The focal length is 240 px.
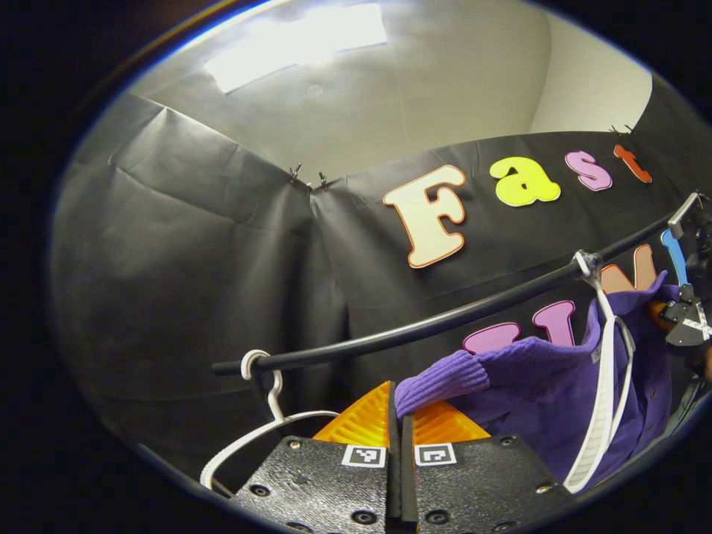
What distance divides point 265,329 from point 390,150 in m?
1.745

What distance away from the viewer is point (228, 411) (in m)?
0.248

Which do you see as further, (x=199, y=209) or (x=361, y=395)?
(x=361, y=395)

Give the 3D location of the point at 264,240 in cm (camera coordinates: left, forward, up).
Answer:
(21.8, 52.8, 6.9)

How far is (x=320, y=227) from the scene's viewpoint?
0.794 meters

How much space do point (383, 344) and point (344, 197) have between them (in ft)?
2.365

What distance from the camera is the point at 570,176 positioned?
1.614ft

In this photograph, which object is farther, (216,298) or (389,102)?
(389,102)

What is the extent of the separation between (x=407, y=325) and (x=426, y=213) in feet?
1.770

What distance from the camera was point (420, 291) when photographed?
1.920ft

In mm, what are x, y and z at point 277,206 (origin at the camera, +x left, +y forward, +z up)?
(228, 633, 192)

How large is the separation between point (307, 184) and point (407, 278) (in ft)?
1.855

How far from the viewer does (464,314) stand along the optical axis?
0.565 feet

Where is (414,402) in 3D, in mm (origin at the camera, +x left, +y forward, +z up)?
(-26, 96, -75)

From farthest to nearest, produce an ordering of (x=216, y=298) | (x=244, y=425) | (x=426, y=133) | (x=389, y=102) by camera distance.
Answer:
(x=426, y=133)
(x=389, y=102)
(x=216, y=298)
(x=244, y=425)

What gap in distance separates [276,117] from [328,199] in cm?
103.1

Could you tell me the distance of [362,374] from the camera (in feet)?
1.769

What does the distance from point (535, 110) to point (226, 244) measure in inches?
92.54

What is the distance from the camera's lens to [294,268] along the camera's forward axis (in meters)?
0.564

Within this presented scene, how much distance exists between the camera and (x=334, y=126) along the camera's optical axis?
1386 millimetres

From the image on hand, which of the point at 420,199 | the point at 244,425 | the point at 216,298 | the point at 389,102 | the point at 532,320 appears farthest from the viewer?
the point at 389,102

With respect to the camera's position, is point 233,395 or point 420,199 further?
point 420,199

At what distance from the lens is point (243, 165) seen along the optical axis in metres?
0.556
